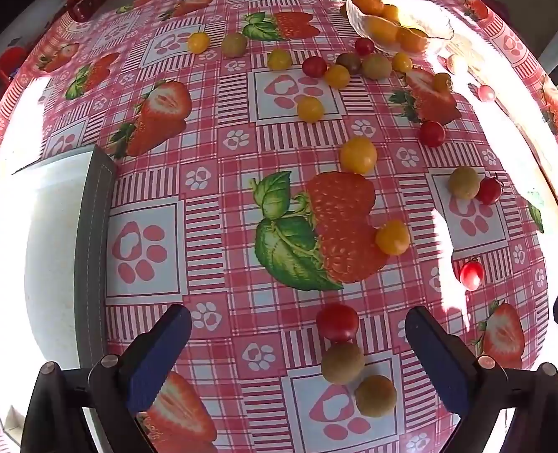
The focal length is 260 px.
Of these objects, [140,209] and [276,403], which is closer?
[276,403]

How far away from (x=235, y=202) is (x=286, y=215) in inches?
1.35

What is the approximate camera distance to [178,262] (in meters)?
0.157

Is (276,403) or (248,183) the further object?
(248,183)

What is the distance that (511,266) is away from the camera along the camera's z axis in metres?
0.145

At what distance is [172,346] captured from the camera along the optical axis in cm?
8.6

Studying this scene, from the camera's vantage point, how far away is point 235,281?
0.153m

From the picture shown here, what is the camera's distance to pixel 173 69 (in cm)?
20.9

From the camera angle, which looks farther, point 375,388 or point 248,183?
point 248,183

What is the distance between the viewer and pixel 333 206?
0.164m

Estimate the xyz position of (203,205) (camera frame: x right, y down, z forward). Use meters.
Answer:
(-0.051, -0.014, 0.167)

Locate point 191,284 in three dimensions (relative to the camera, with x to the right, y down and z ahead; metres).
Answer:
(-0.055, 0.036, 0.153)

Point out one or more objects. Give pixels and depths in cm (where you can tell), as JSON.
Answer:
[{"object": "olive-green tomato", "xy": [342, 363], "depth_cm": 12.0}, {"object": "glass bowl", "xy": [440, 25]}, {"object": "red tomato", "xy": [337, 322], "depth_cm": 12.8}, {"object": "tabletop", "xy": [228, 181], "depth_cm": 17.1}]

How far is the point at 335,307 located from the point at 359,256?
0.125ft

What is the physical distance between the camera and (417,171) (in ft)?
0.556

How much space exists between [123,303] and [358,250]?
162mm

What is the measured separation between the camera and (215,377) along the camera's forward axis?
0.447 ft

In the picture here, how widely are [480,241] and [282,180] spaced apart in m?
0.158
